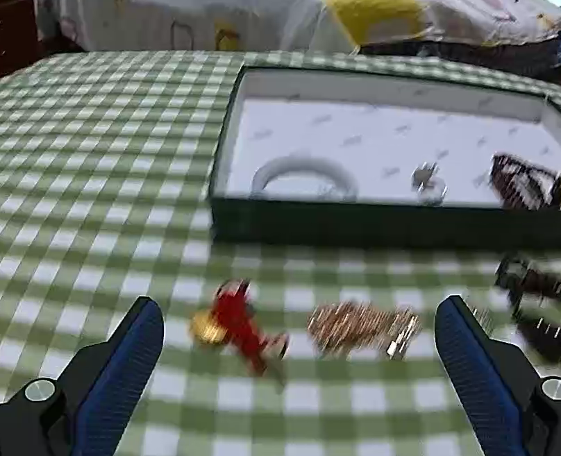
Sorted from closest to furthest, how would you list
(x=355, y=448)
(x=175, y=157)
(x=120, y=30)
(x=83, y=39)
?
1. (x=355, y=448)
2. (x=175, y=157)
3. (x=120, y=30)
4. (x=83, y=39)

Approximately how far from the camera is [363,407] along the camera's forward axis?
17.2cm

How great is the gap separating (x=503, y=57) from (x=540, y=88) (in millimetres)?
456

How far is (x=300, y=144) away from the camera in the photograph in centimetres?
33.4

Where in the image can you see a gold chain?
(359, 328)

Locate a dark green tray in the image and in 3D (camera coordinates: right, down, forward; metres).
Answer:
(425, 228), at (0.082, 0.001, 0.235)

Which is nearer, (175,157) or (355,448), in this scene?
(355,448)

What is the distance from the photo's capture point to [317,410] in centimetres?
17.0

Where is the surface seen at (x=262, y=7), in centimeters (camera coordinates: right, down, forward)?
(-3.2, -35.7, 63.0)

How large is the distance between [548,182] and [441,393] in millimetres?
236

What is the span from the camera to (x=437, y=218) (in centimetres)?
22.9

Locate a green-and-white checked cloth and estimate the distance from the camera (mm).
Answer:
[21,231], 243 mm

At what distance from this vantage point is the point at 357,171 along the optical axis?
0.310 metres

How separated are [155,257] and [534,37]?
126.4 cm

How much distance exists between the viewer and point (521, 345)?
0.193 meters

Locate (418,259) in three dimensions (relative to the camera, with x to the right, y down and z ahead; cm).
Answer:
(8.1, 2.0, 24.3)

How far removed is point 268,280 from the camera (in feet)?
0.745

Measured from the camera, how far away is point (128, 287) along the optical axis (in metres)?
0.217

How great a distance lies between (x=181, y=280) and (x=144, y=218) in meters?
0.060

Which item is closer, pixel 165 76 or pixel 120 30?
pixel 165 76

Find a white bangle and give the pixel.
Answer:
(307, 178)
